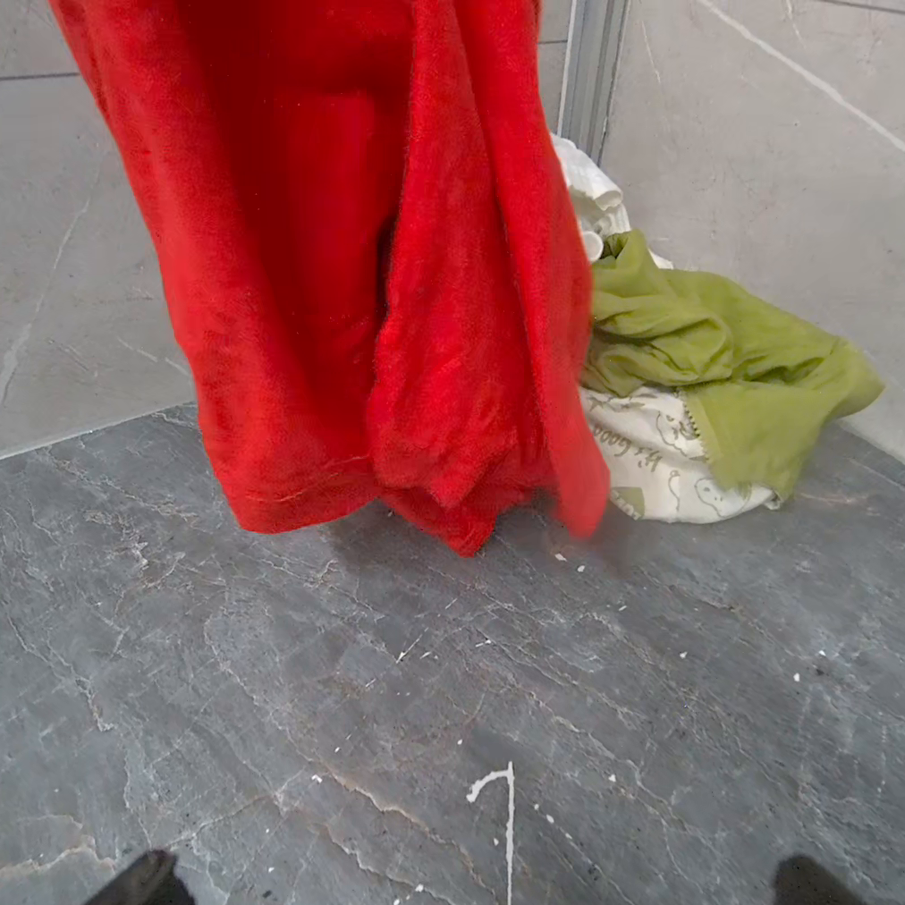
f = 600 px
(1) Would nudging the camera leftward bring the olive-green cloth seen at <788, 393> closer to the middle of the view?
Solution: No
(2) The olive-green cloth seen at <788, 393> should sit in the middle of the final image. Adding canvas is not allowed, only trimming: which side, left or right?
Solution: Left
